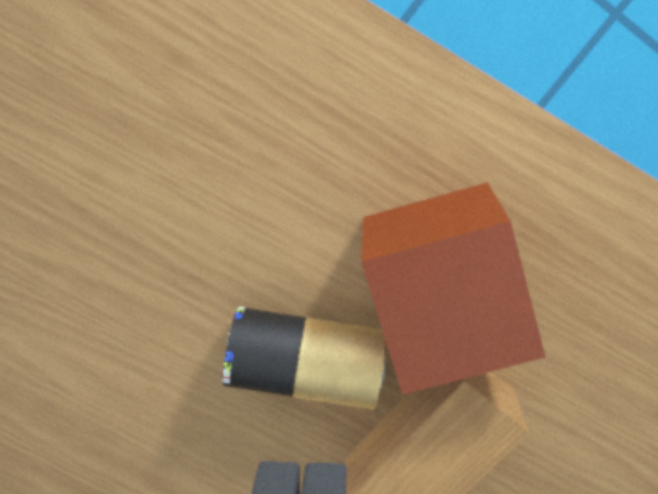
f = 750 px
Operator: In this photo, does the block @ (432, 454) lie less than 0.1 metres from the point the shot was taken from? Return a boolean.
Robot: False
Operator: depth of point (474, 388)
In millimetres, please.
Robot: Approximately 241 millimetres.
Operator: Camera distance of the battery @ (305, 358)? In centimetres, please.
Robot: That's 24.2 centimetres.
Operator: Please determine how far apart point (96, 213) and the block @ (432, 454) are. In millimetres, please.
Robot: Around 136 millimetres.
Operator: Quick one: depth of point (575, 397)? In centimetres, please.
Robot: I'd say 26.9 centimetres.
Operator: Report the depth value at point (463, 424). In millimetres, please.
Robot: Depth: 244 millimetres.
